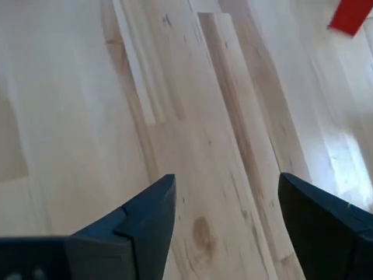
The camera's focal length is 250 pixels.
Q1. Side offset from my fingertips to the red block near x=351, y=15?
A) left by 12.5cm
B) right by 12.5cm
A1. B

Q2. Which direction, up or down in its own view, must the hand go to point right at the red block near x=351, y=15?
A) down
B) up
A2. B

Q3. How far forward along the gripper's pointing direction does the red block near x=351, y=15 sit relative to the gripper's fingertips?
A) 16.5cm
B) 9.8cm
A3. A

